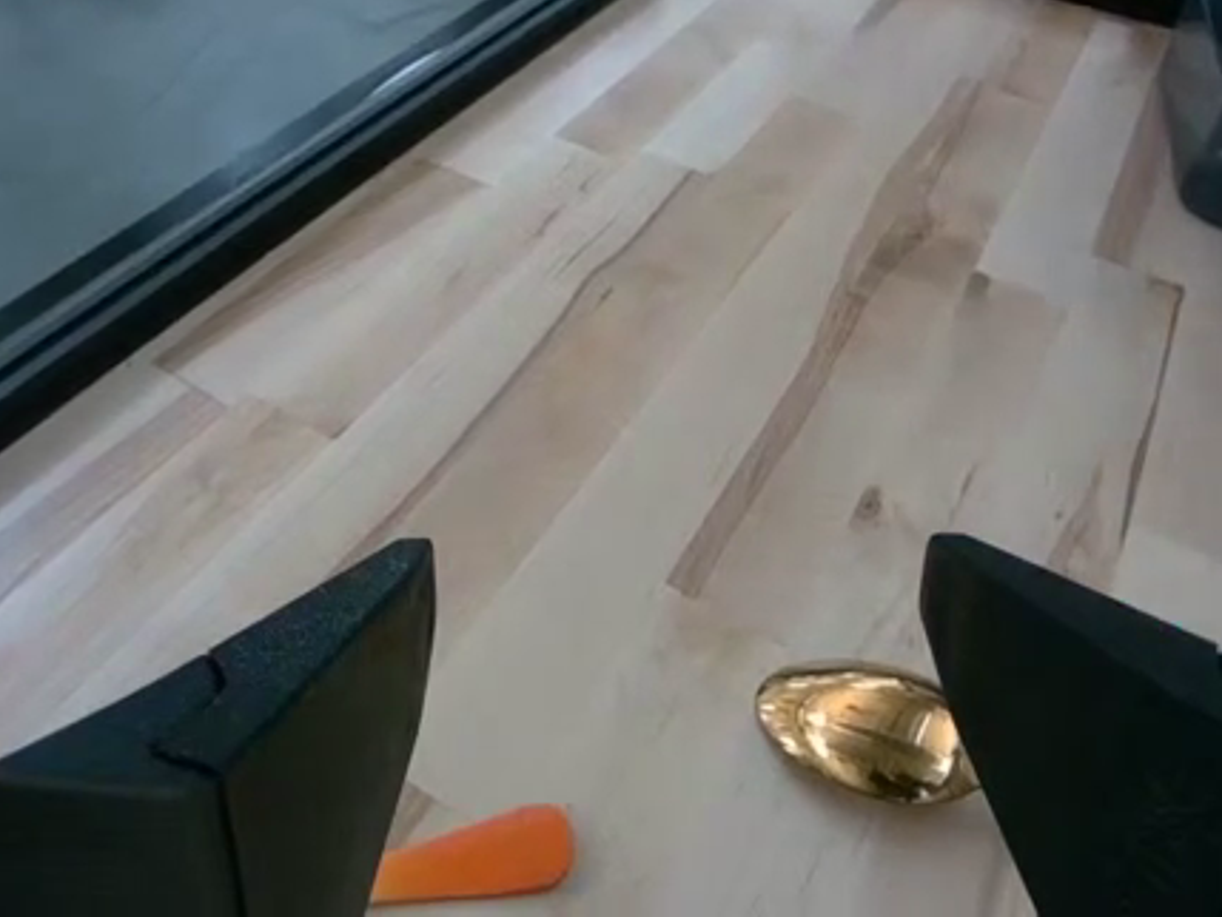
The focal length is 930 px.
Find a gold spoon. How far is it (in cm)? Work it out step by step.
Position in the image: (861, 736)
Endpoints: (859, 789), (879, 668)
Size in pixels = sqrt((879 - 859)**2 + (789 - 668)**2) = 123 px
True size ~ 3.7 cm
Depth = focal length * true size / size in pixels = 930 * 3.7 / 123 = 28.0 cm
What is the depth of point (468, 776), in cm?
26.5
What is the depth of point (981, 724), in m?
0.093
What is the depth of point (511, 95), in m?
0.509
